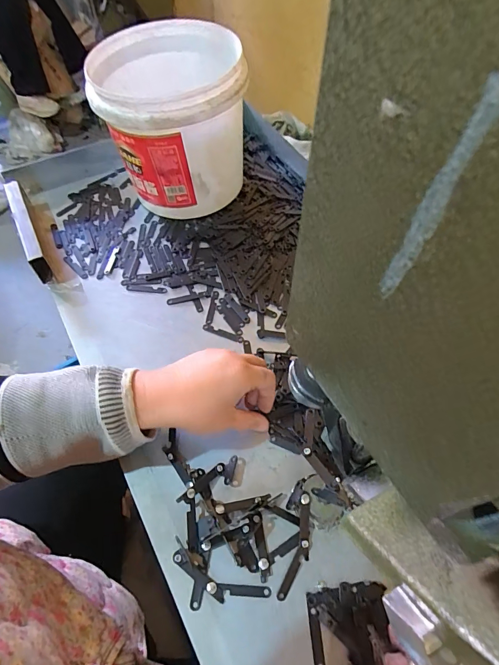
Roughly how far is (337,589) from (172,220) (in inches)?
19.58

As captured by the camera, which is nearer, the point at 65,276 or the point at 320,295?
the point at 320,295

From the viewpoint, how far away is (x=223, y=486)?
0.332 meters

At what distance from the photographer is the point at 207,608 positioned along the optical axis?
0.275m

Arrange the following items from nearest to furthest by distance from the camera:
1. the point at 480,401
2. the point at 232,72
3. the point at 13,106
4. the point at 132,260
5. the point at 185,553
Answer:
the point at 480,401 → the point at 185,553 → the point at 232,72 → the point at 132,260 → the point at 13,106

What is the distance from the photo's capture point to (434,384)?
7.9 cm

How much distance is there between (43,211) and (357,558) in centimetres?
60.0

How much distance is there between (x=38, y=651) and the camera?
8.12 inches

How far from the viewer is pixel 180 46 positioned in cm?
54.4

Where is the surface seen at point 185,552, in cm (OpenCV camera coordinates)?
(-5.6, 19.1, 29.6)

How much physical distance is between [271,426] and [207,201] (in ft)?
1.097

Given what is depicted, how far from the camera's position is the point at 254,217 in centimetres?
54.7

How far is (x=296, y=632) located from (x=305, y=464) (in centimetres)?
13.8

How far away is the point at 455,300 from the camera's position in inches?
2.64

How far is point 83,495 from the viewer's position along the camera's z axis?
563 mm

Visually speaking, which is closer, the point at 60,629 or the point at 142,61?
the point at 60,629

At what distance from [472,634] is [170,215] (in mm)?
552

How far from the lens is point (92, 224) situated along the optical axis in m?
0.555

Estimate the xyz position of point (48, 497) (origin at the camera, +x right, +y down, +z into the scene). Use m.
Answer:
(-0.313, 0.259, 0.544)

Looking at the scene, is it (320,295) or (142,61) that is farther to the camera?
(142,61)

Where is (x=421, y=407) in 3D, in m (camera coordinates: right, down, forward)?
(0.041, 0.018, 0.086)

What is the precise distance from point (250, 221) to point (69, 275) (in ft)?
0.832

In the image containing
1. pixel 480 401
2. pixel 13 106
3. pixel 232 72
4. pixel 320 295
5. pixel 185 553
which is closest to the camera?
pixel 480 401
